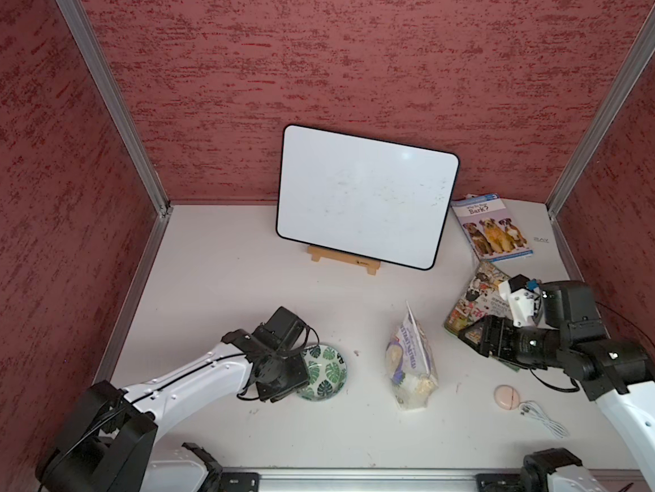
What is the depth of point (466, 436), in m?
0.83
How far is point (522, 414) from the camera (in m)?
0.85
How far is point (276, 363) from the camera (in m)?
0.67
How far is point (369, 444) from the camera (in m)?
0.82
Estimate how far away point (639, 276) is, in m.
0.92
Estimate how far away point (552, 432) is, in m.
0.82
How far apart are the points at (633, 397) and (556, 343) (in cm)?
12.7
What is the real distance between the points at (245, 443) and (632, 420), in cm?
65.8
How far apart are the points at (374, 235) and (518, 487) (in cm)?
57.4
